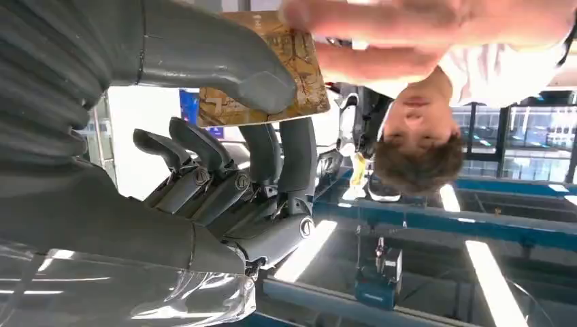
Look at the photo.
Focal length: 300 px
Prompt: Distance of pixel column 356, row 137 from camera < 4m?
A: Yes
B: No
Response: A

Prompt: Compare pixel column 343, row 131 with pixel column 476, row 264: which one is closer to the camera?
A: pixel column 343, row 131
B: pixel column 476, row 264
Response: A

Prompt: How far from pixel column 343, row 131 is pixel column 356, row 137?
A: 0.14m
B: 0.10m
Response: B

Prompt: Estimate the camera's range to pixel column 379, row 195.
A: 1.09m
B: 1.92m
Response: B

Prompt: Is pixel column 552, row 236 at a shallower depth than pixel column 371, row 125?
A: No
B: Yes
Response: A

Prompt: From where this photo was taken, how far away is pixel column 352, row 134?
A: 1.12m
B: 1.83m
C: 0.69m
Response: B

